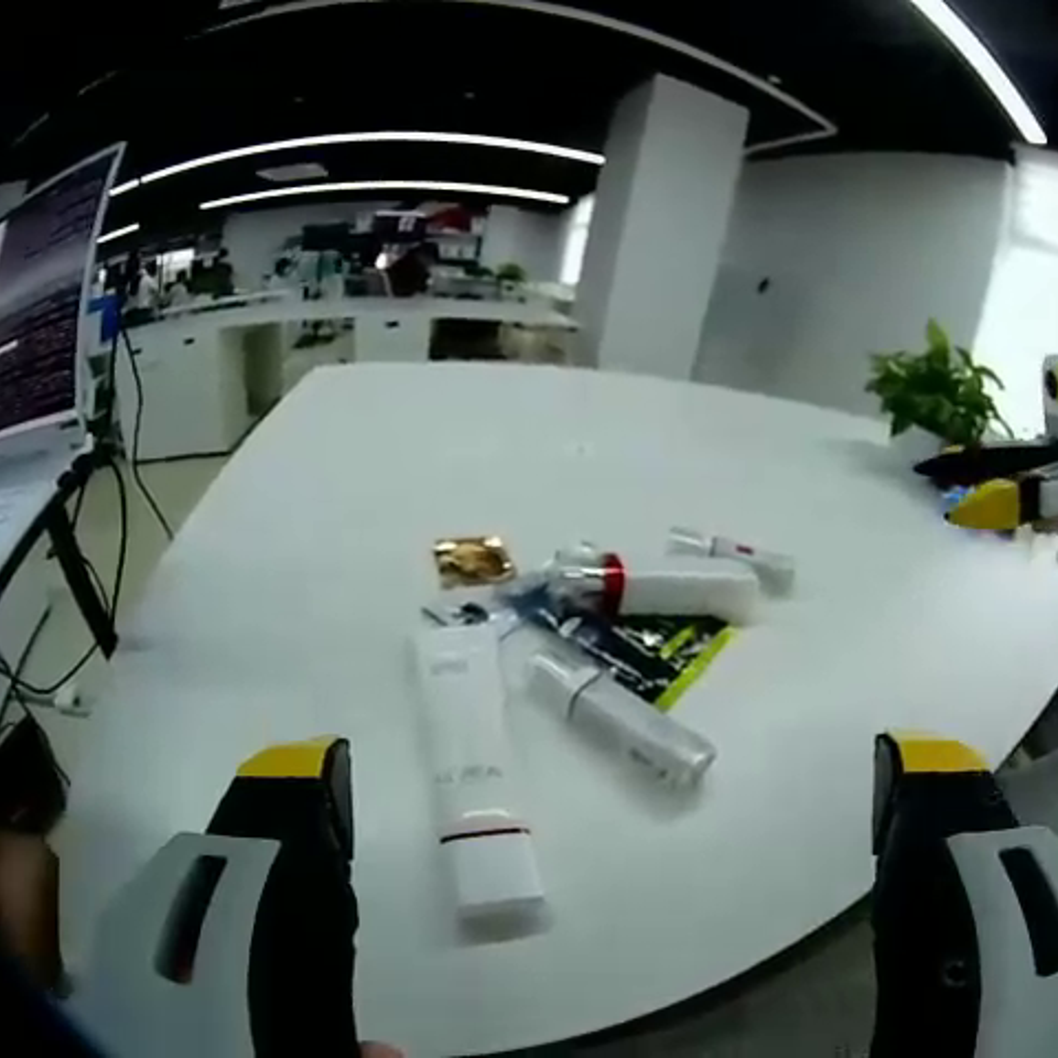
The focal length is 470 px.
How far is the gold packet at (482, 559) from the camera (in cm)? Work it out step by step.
True size: about 6.4 cm
Edge pixels: (436, 564), (511, 557)
Size in pixels = sqrt((511 - 436)^2 + (564 - 557)^2) = 75 px
Distance = focal length * true size / size in pixels = 470 * 6.4 / 75 = 40.1 cm
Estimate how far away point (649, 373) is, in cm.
289.9
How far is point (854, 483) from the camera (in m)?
0.775
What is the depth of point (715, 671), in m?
0.321
